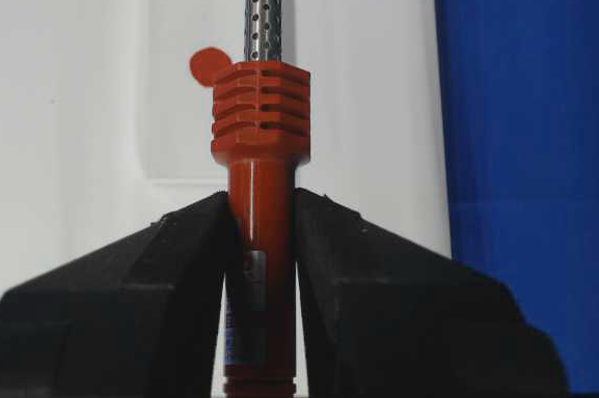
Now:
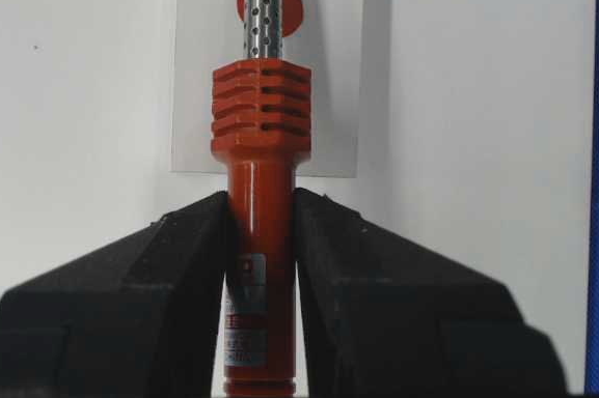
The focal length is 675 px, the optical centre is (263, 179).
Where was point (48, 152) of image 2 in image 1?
[62, 179]
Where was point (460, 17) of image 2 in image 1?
[346, 81]
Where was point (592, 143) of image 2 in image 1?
[445, 164]
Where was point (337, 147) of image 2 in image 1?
hidden
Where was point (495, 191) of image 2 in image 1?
[379, 199]
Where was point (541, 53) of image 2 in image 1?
[404, 104]
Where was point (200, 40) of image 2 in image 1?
[168, 99]
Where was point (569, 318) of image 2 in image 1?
hidden
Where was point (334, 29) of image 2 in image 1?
hidden
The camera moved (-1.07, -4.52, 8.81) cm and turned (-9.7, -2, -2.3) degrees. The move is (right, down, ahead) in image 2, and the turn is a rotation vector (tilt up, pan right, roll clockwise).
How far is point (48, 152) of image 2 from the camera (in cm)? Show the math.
In image 1: (62, 179)
Lens distortion: small
Corrected for the turn = (62, 179) rotated by (9.7, 2, 2.3) degrees = (87, 56)
Disparity in y = 56 - 152 = -96 px
Pixels from centre = 56 - 179 = -123 px
Depth = (focal length * move down - pixels from centre * move ahead) / disparity = (675 * (-4.52) - (-123) * 8.81) / (-96) = (-3051 - (-1083.63)) / (-96) = -1967.37 / (-96) = 20.5 cm
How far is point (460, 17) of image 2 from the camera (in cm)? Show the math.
In image 1: (346, 81)
Lens distortion: small
Corrected for the turn = (346, 81) rotated by (9.7, 2, 2.3) degrees = (380, -36)
Disparity in x = 380 - 460 = -80 px
Pixels from centre = 380 - 263 = 117 px
Depth = (focal length * move right - pixels from centre * move ahead) / disparity = (675 * (-1.07) - 117 * 8.81) / (-80) = (-722.25 - 1030.77) / (-80) = -1753.02 / (-80) = 21.9 cm
